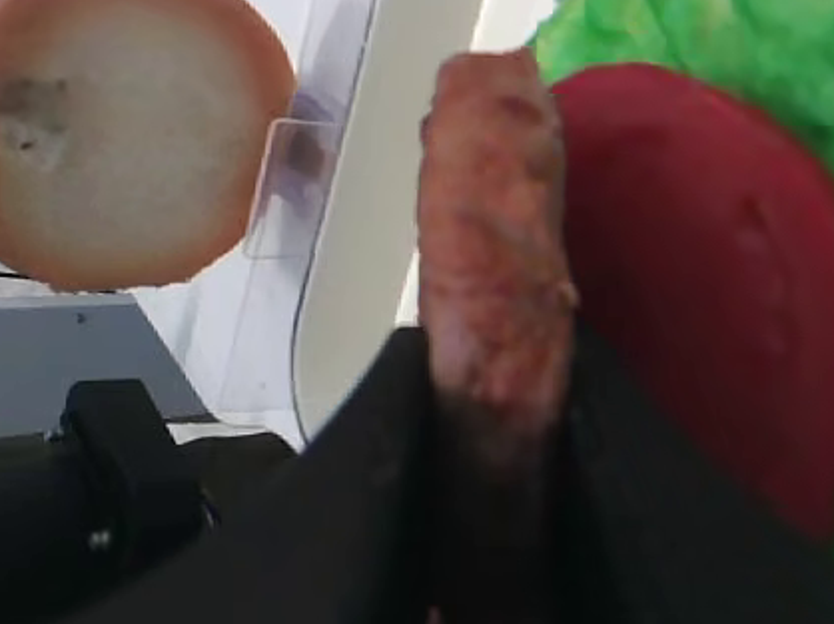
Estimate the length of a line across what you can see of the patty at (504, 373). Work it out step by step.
Actual span ≈ 1.4 cm
Edge pixels: (429, 374), (568, 373)
Span in the image = √((568 − 429)² + (374 − 373)²) = 139 px
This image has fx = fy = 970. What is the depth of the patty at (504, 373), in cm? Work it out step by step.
Depth = focal length × actual span ÷ span in the image = 970 × 1.4 ÷ 139 = 9.8 cm
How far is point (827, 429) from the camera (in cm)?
11.8
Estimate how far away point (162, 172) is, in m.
0.268
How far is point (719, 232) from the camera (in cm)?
12.5
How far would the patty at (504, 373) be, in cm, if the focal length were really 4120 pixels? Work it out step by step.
Depth = focal length × actual span ÷ span in the image = 4120 × 1.4 ÷ 139 = 41.5 cm
